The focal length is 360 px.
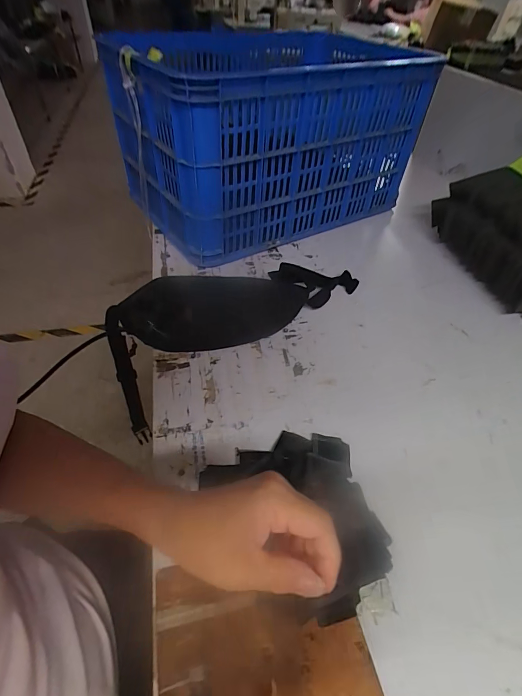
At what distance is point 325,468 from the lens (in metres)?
0.421

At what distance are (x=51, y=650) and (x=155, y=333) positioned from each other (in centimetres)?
35.6

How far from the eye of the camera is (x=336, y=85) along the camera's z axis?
1.992 ft

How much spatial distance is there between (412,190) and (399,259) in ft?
1.892

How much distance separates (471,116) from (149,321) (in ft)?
3.654

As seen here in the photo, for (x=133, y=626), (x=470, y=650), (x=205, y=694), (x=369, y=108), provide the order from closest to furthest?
(x=205, y=694), (x=470, y=650), (x=133, y=626), (x=369, y=108)

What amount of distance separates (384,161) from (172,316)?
24.65 inches

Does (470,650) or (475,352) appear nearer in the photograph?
(470,650)

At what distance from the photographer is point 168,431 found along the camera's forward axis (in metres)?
0.465

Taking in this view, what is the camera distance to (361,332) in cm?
61.1

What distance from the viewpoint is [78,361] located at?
1.463 metres

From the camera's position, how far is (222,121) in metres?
0.541

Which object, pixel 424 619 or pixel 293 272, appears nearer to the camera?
pixel 424 619

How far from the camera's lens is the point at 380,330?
2.011ft

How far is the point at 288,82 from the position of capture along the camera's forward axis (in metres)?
0.550

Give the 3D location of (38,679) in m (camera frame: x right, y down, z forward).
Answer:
(-0.152, 0.227, 0.246)

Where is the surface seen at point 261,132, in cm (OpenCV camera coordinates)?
(0.0, -39.0, 65.2)

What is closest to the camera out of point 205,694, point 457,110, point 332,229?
point 205,694

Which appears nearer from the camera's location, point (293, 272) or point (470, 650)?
point (470, 650)

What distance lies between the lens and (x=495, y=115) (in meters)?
0.986

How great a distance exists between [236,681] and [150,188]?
80.9cm

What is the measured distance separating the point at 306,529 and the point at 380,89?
2.490 ft

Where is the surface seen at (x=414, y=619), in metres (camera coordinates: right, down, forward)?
(0.145, 0.256, 0.340)
